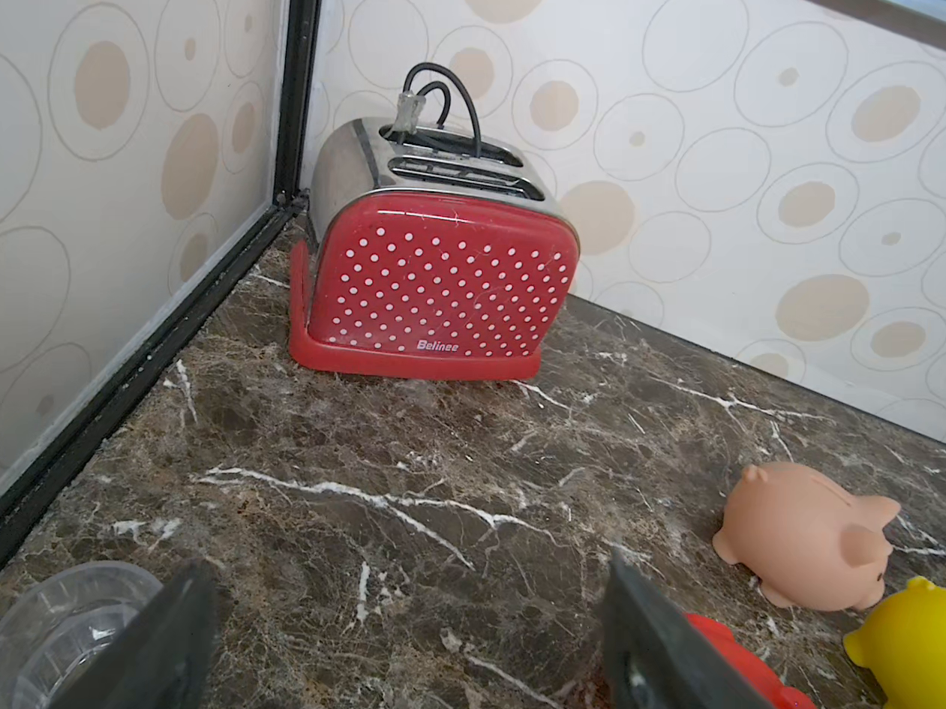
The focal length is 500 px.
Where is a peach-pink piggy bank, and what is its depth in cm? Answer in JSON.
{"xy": [804, 530], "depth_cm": 41.9}
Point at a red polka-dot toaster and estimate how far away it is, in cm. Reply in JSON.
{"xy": [434, 271], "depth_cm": 44.1}
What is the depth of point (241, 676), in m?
0.321
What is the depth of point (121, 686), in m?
0.067
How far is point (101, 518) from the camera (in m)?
0.362
